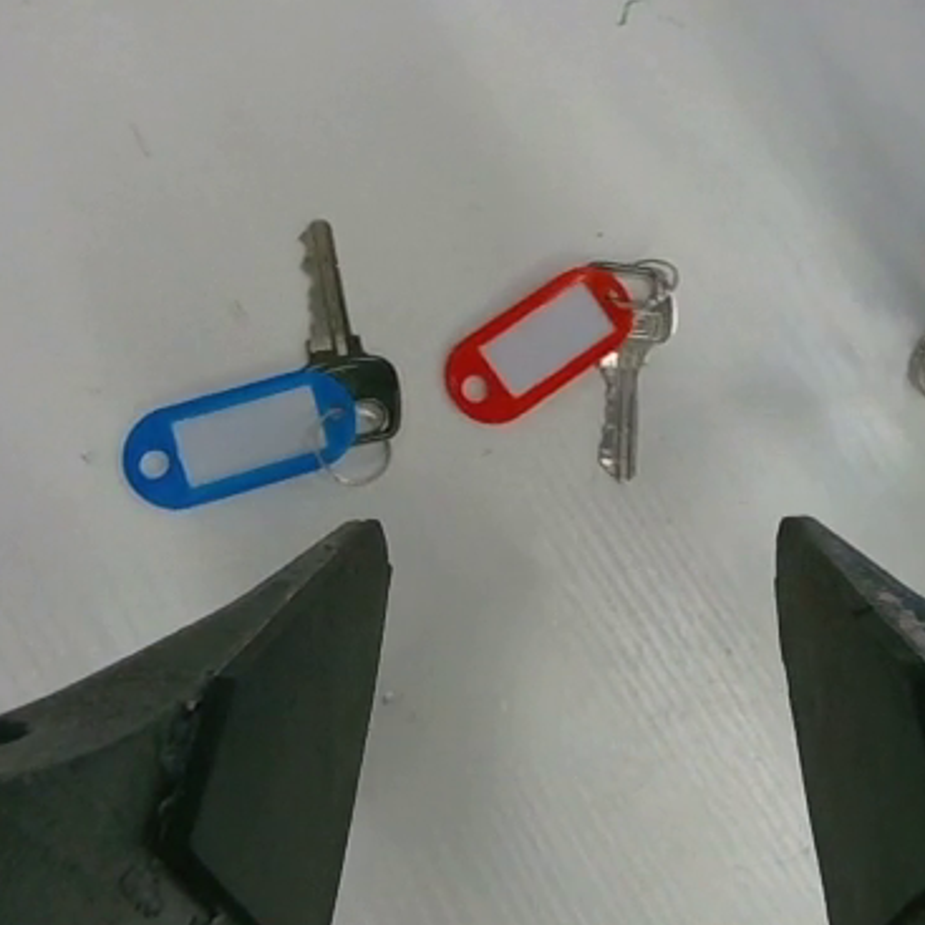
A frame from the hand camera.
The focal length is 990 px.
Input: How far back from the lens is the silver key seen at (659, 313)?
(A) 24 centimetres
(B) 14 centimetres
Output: (A)
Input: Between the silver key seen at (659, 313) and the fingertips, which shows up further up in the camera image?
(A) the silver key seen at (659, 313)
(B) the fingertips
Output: (A)
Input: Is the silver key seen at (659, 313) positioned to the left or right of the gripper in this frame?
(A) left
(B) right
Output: (B)
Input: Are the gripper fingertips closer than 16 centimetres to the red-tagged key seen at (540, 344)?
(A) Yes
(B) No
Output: (A)
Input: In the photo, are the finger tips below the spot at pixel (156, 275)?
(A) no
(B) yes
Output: (B)
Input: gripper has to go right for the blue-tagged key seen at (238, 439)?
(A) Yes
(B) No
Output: (B)
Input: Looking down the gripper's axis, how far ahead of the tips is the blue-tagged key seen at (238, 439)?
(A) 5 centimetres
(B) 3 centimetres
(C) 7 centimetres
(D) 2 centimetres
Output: (A)
